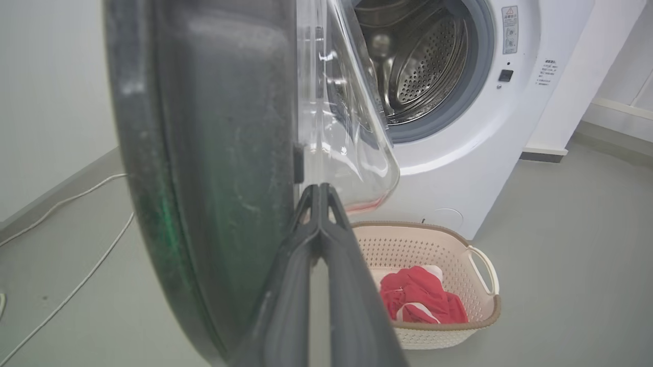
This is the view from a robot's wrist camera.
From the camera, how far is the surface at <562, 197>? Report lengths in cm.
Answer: 95.6 cm.
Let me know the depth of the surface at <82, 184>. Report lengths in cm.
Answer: 89.5 cm.
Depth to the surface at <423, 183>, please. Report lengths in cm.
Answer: 62.7 cm.
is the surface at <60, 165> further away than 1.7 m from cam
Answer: No.
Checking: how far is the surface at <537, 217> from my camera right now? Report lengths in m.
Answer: 0.859 m.
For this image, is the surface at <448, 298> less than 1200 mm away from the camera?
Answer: Yes.
